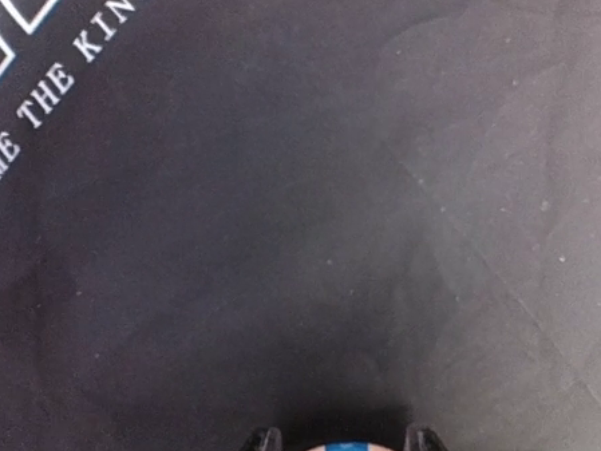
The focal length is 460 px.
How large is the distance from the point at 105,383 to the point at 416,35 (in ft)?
0.347

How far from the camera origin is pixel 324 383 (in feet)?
0.314

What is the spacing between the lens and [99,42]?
9.0 cm

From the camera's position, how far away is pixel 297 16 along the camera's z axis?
0.282ft

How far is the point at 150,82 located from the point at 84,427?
0.086 m

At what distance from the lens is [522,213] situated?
8.8 centimetres

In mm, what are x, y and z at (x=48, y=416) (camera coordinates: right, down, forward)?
(-68, 50, 102)

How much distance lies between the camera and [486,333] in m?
0.092

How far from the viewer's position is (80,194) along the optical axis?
95mm

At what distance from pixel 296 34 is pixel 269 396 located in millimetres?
78

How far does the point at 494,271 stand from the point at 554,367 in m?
0.030

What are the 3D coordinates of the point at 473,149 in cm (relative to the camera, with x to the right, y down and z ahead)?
(3.5, -1.5, 8.7)

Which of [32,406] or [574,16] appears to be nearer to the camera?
[574,16]

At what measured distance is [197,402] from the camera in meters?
0.099

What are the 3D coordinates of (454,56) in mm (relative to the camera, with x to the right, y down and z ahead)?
(31, -34, 84)

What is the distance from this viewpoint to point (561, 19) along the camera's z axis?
81mm

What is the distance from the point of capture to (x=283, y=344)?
3.76 inches

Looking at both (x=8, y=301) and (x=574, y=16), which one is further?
(x=8, y=301)

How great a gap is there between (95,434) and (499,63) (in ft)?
0.425
